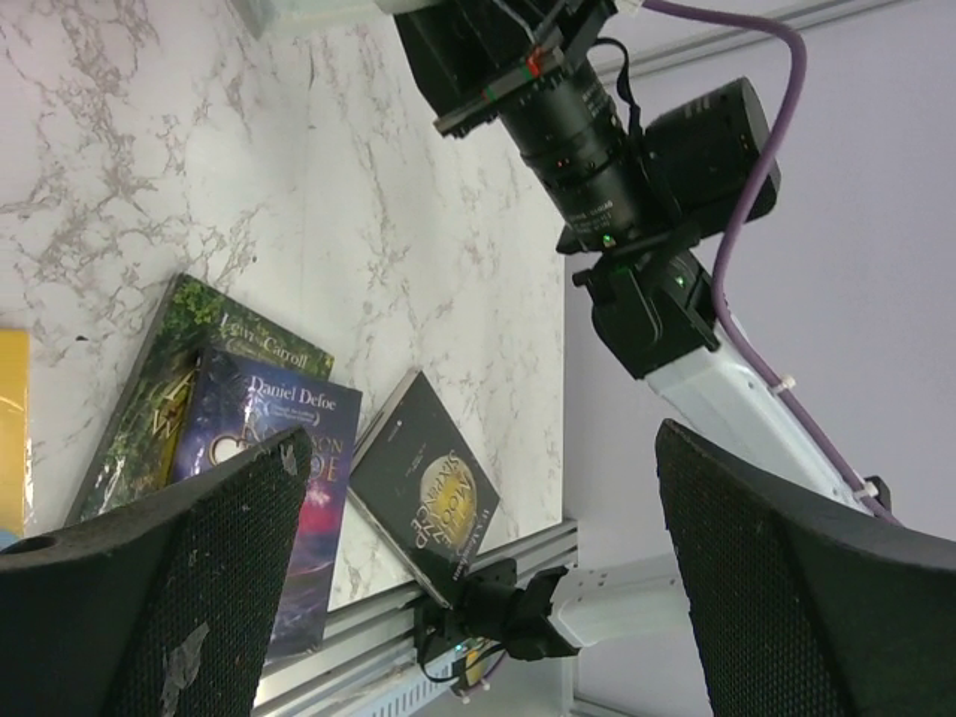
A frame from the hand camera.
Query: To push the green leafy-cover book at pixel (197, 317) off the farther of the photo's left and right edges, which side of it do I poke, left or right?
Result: Left.
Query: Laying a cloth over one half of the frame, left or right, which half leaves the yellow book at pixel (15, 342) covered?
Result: Left.
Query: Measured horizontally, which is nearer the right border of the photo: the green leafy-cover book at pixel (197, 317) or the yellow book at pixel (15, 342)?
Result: The green leafy-cover book.
